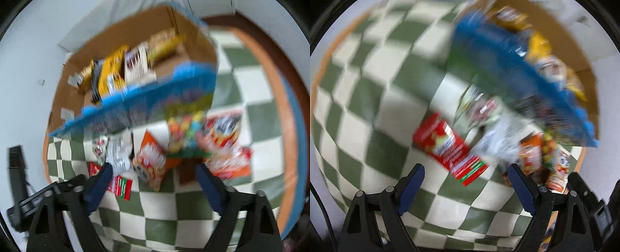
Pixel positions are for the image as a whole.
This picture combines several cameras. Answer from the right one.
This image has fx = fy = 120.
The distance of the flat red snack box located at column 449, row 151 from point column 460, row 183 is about 6.8 cm.
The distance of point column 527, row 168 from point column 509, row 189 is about 6.7 cm.
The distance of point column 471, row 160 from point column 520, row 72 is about 15.1 cm.
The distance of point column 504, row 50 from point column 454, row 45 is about 4.7 cm.
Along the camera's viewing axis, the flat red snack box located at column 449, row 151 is 18.6 cm out.
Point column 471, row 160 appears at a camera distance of 19.5 cm.
